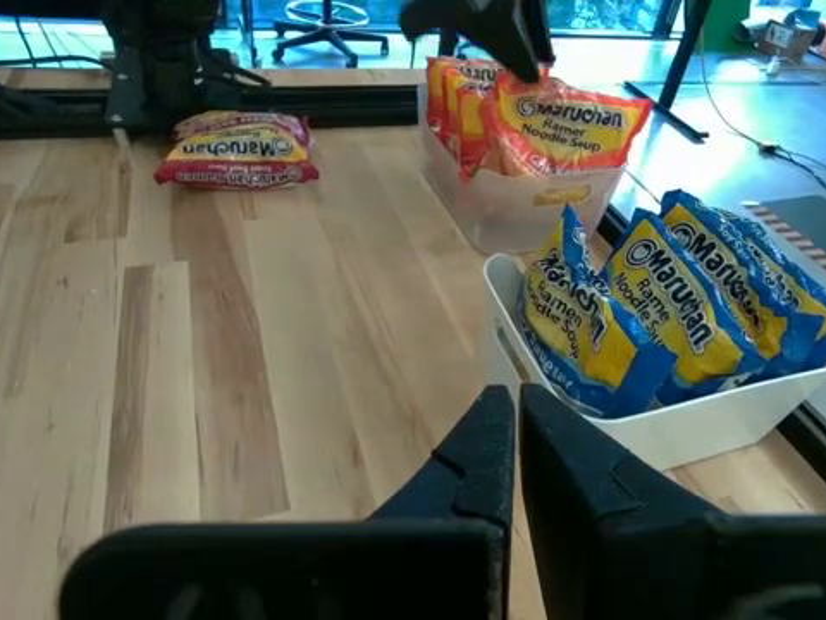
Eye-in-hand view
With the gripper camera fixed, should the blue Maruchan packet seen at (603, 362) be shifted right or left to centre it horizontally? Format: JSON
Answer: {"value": "left"}
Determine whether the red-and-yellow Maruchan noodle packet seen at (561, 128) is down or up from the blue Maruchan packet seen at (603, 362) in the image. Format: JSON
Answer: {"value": "up"}
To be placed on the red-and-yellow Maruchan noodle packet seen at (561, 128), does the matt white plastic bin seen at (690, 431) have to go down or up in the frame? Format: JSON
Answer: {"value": "up"}
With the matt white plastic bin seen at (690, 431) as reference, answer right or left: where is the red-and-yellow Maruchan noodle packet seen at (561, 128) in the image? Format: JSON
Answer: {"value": "left"}
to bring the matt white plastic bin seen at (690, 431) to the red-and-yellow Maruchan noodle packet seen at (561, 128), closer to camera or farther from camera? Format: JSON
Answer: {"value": "farther"}
